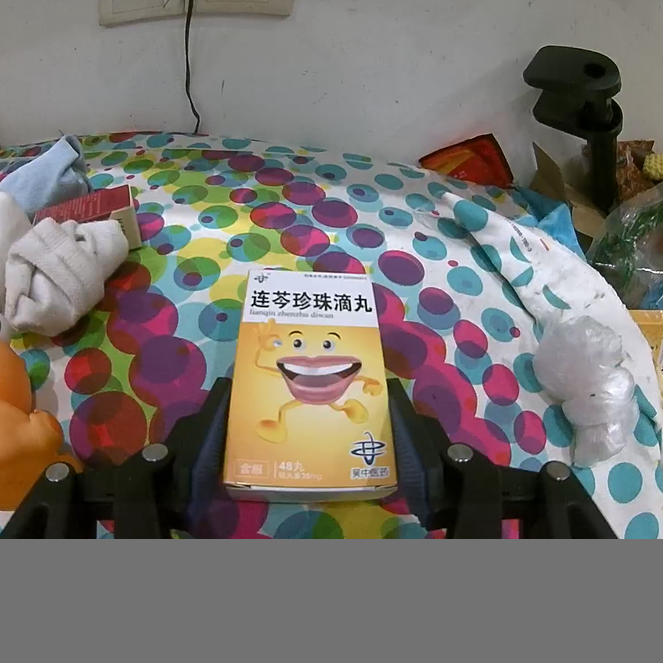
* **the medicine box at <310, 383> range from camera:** 4.3 inches
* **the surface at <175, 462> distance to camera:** 2.7 inches
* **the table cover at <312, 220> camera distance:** 8.6 inches
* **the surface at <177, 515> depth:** 2.3 inches
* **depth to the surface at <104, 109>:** 10.2 inches
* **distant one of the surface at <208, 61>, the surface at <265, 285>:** the surface at <208, 61>
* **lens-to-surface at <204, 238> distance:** 7.5 inches
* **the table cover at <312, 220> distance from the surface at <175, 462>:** 6.7 inches
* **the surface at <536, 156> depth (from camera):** 11.4 inches
